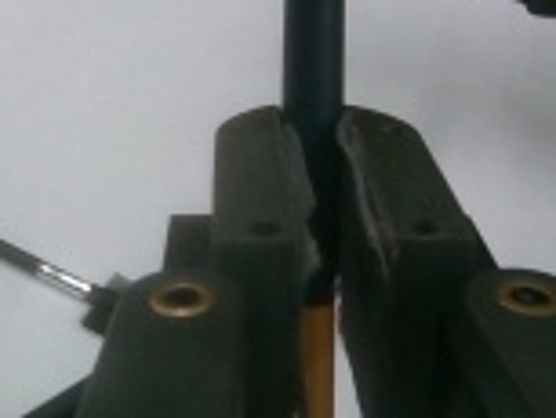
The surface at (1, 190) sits 31.2 cm from the camera.
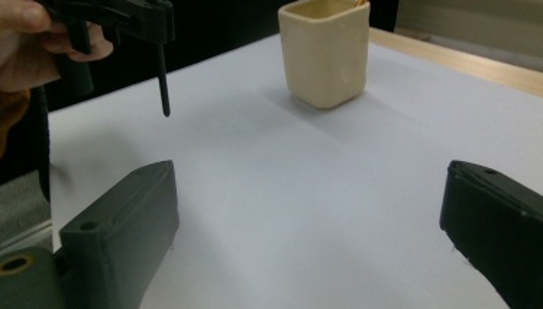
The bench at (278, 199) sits 28.4 cm from the camera.
